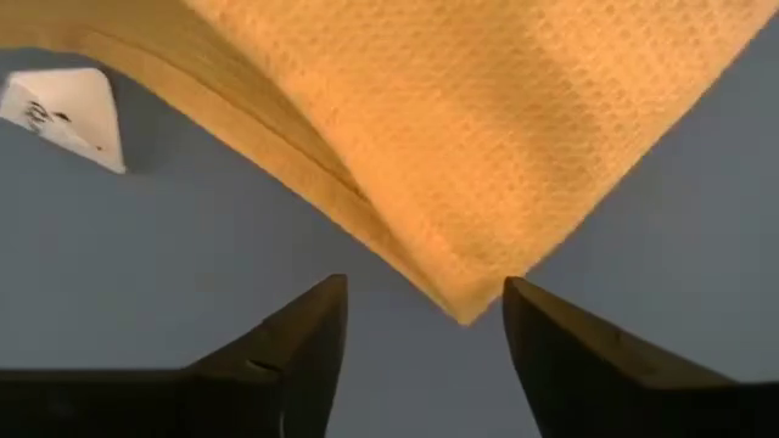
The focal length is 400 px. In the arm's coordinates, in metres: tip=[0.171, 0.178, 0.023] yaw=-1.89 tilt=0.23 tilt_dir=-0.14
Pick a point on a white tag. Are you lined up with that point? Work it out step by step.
White tag: at (57, 101)
Where the gripper would land: (426, 276)
Gap right in the image ≈ -0.121 m
Gap up in the image ≈ 0.055 m
Image right, in the arm's axes = (cos(yaw), sin(yaw)) = (cos(-1.89), sin(-1.89)) = (-0.314, -0.949)
Image up, in the arm's axes = (-sin(yaw), cos(yaw)) = (0.949, -0.314)
Move = gap right × image right + gap up × image up = -0.121 × (-0.314, -0.949) + 0.055 × (0.949, -0.314) = (0.090, 0.098) m
Goal = tip + move = (0.171, 0.178) + (0.090, 0.098) = (0.261, 0.276) m
Distance to move = √(0.090² + 0.098²) = 0.133 m
Lined up (within 0.02 m)? 0.133 ≥ 0.02, so no
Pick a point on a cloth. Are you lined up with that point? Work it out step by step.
Cloth: at (453, 117)
Where the gripper would land: (426, 276)
Gap right in the image ≈ 0.008 m
Gap up in the image ≈ 0.047 m
Image right, in the arm's axes = (cos(yaw), sin(yaw)) = (cos(-1.89), sin(-1.89)) = (-0.314, -0.949)
Image up, in the arm's axes = (-sin(yaw), cos(yaw)) = (0.949, -0.314)
Move = gap right × image right + gap up × image up = 0.008 × (-0.314, -0.949) + 0.047 × (0.949, -0.314) = (0.042, -0.022) m
Goal = tip + move = (0.171, 0.178) + (0.042, -0.022) = (0.213, 0.156) m
Distance to move = √(0.042² + (-0.022)²) = 0.047 m
Lined up (within 0.02 m)? 0.047 ≥ 0.02, so no
